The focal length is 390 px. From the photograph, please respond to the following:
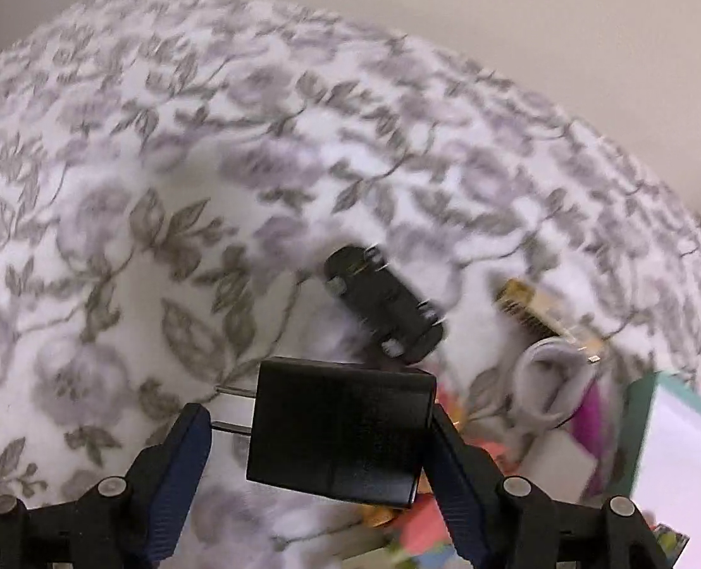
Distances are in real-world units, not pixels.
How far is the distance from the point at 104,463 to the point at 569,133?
1.635ft

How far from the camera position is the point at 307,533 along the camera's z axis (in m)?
0.167

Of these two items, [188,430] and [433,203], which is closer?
[188,430]

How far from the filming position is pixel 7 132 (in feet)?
0.871

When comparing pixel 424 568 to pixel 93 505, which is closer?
pixel 93 505

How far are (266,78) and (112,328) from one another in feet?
0.854

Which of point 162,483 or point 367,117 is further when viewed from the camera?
point 367,117

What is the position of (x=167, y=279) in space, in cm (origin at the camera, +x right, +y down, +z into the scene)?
(-11.0, -0.4, 21.8)

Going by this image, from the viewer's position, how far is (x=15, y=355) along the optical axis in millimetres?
177

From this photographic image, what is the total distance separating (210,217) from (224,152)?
61 mm

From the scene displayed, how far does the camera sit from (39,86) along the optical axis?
303 millimetres

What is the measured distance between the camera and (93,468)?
0.160 metres

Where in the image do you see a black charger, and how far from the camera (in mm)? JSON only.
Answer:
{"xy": [341, 430], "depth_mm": 104}

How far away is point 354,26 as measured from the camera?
0.394 metres

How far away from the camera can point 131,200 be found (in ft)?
0.791

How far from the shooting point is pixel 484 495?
71 mm

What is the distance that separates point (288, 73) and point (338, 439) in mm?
338

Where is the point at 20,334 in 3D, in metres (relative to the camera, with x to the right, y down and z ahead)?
(-0.213, 0.029, 0.184)
